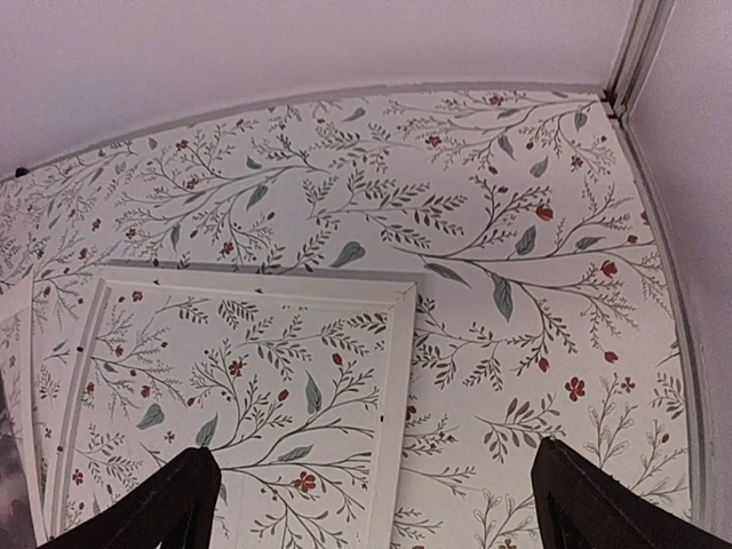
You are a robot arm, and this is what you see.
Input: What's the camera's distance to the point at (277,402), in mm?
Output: Estimated at 281 millimetres.
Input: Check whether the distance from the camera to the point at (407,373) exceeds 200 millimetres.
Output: yes
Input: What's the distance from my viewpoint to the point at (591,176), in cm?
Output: Maybe 32.0 centimetres.
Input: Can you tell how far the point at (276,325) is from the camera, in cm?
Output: The camera is 30.8 centimetres from the point at (276,325).
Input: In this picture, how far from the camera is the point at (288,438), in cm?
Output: The point at (288,438) sits about 26.8 centimetres away.
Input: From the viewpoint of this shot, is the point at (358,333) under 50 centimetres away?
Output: yes
